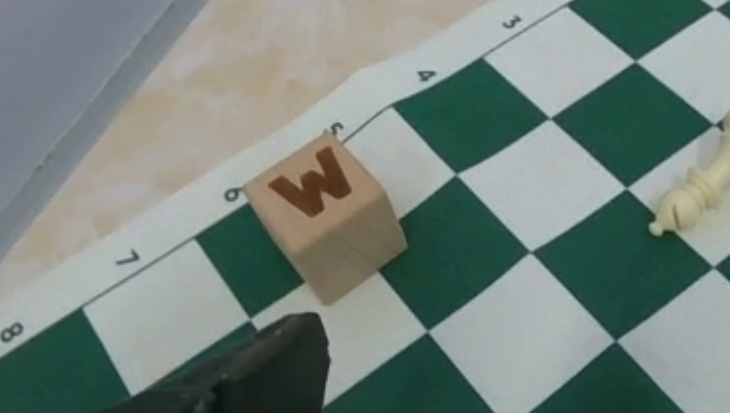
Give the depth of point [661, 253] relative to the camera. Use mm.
233mm.

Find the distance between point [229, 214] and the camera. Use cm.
28.2cm.

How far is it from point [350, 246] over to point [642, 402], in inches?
3.5in.

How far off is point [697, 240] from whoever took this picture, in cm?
23.3cm.

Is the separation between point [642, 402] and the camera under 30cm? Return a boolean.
True

